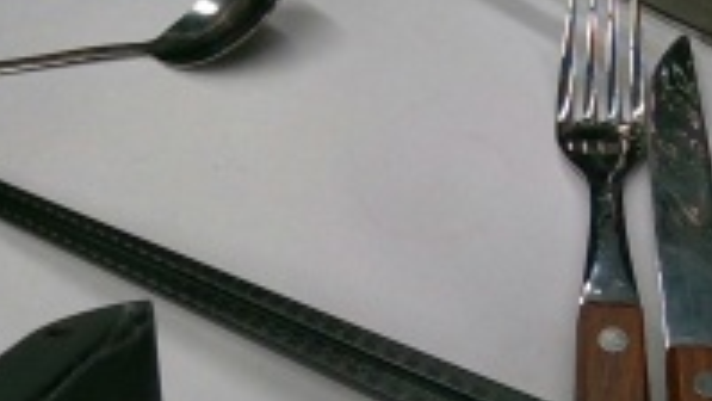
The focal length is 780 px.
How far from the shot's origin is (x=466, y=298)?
16.9cm

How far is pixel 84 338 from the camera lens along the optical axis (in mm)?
79

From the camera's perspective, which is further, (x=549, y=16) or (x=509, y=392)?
(x=549, y=16)

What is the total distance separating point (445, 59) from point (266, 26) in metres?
0.06

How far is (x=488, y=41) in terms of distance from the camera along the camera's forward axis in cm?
23.5

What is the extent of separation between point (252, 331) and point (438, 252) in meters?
0.05

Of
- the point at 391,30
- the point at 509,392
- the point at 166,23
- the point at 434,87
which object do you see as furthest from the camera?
the point at 166,23

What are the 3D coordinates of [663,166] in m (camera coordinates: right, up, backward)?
(0.074, 0.008, -0.181)

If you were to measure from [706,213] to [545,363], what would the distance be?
0.05 metres

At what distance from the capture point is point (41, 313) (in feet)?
0.62

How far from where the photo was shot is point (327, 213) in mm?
196

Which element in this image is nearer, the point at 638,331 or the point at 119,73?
the point at 638,331

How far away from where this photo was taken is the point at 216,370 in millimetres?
168

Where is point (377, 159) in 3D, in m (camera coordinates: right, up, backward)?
(0.006, 0.011, -0.207)

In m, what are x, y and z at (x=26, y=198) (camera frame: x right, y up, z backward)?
(-0.083, 0.000, -0.210)

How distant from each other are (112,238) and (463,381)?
9.6cm

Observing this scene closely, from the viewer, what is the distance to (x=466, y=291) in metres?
0.17

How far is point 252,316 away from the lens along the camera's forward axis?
167 millimetres

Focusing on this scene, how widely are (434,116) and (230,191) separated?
0.190 ft

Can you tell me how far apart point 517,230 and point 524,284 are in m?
0.02

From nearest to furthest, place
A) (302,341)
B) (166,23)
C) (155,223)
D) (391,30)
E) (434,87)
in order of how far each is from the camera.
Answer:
(302,341) < (155,223) < (434,87) < (391,30) < (166,23)

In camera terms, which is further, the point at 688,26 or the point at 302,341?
the point at 688,26

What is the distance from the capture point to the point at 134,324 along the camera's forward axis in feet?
0.27
